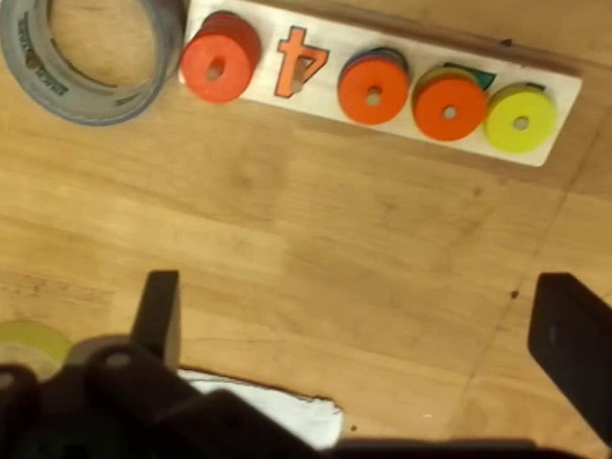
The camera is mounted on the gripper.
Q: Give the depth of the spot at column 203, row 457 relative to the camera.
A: approximately 0.086 metres
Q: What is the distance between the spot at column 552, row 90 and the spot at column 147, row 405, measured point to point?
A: approximately 0.324 metres
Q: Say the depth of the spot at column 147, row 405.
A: approximately 0.100 metres
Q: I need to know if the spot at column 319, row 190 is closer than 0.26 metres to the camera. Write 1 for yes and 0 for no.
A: 0
